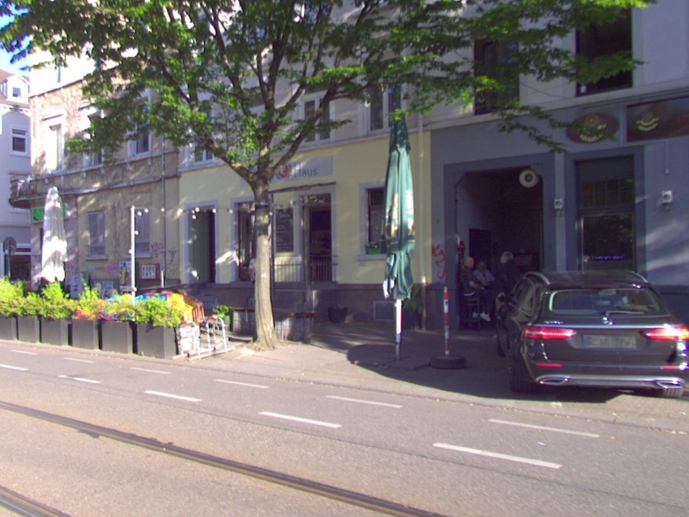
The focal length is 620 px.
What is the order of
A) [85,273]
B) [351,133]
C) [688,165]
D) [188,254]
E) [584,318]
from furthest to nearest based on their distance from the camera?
[85,273], [188,254], [351,133], [688,165], [584,318]

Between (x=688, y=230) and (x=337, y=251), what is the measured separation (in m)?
9.24

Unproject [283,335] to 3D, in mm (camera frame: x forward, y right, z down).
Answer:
(12751, -1275, 1550)

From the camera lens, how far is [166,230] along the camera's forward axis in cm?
2005

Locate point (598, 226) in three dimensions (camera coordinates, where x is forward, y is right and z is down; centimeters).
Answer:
(1502, 558, -70)

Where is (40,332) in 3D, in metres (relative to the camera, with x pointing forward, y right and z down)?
(13.19, -6.90, 1.64)

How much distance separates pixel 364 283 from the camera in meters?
16.2

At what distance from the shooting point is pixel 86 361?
10263 mm

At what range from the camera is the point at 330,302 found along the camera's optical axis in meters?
16.3

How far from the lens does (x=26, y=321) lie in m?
13.3

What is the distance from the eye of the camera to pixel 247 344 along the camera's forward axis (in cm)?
1187

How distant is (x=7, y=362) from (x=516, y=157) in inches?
438

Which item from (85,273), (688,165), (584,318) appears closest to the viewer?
(584,318)

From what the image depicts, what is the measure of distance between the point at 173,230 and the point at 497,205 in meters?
9.94

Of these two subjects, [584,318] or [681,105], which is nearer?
[584,318]

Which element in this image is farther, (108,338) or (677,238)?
(677,238)

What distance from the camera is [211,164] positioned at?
19004mm

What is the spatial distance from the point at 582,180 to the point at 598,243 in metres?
1.87

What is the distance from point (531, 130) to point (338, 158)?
625cm

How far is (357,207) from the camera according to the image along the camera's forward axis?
1640 cm

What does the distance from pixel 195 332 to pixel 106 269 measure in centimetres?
1195

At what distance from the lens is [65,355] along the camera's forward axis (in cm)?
1111

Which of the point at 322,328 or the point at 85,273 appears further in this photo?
the point at 85,273
